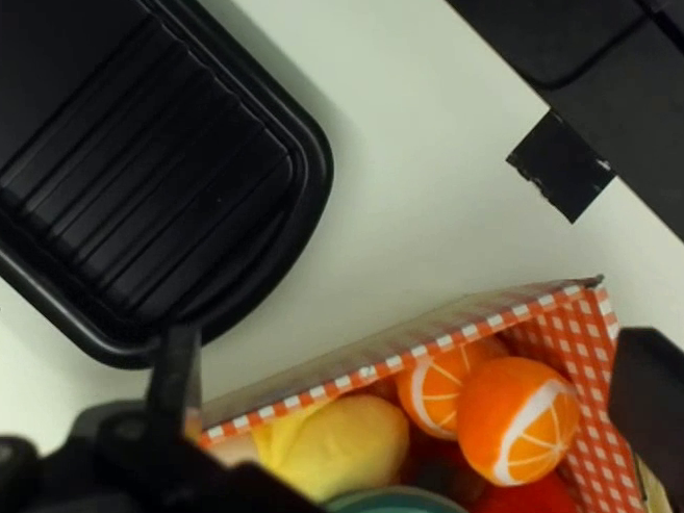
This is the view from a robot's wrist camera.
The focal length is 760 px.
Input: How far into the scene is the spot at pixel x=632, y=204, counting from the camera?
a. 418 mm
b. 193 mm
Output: a. 418 mm
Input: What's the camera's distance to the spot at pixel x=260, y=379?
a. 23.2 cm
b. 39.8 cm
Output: b. 39.8 cm
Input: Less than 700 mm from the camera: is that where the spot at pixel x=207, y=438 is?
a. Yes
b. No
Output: a. Yes
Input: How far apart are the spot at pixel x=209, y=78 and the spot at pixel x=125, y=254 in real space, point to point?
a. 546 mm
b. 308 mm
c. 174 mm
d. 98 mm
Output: d. 98 mm
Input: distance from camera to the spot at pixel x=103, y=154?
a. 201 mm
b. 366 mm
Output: b. 366 mm
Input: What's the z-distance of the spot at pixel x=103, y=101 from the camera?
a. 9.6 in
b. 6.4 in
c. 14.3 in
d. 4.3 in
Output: c. 14.3 in
